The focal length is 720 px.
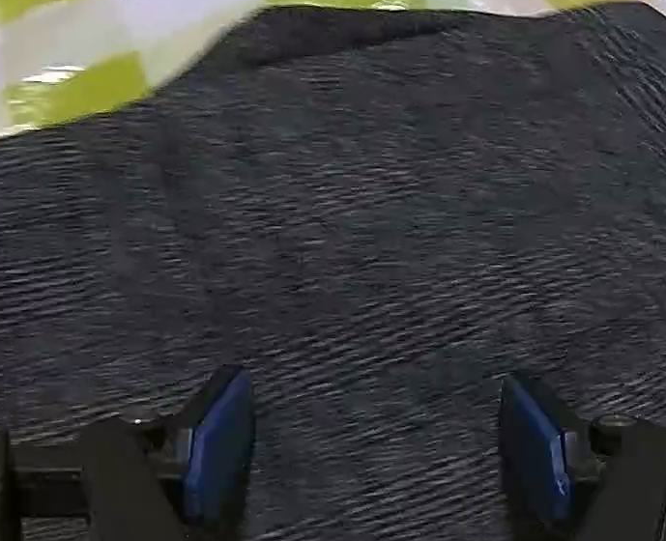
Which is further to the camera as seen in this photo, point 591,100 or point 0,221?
point 591,100

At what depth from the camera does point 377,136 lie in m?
0.21

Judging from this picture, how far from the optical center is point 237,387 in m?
0.13

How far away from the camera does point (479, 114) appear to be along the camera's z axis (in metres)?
0.22

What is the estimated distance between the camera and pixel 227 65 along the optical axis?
0.758 ft

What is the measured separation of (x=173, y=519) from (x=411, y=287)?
11.4 centimetres

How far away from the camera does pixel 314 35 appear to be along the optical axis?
23.9cm

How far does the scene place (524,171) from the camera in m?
0.21

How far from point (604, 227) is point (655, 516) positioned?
136mm

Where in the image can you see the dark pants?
[333, 240]

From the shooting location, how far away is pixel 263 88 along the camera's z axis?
0.22 m

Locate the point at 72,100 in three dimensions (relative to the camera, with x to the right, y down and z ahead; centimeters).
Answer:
(-9.6, -6.1, 24.6)

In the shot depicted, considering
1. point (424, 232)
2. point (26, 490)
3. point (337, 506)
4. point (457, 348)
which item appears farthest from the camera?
point (424, 232)

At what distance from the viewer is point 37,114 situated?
24.2cm

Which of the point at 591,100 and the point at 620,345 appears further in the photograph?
the point at 591,100

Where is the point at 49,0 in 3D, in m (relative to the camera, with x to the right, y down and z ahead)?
(-0.132, -0.121, 0.294)

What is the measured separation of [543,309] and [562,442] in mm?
81

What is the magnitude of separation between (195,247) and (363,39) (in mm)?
103
